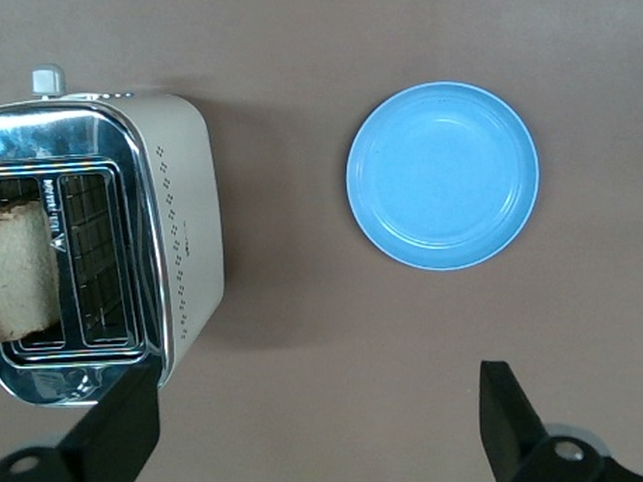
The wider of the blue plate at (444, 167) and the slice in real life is the blue plate.
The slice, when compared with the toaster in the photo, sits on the left.
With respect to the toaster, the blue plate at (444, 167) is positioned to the right in the frame.
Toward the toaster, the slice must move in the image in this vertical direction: up.
